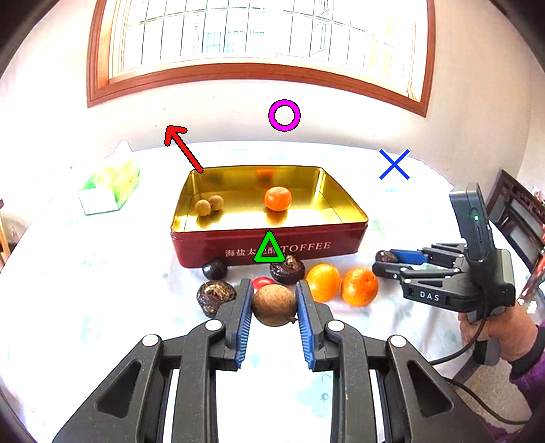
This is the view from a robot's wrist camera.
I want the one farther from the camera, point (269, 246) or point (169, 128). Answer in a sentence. The more distant is point (169, 128).
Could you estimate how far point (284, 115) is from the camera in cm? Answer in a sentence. Point (284, 115) sits about 70.1 centimetres away.
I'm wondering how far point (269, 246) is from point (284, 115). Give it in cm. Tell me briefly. ~65.6 centimetres
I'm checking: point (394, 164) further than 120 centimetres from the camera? no
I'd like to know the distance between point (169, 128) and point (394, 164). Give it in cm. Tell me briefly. Just about 84.0 centimetres.
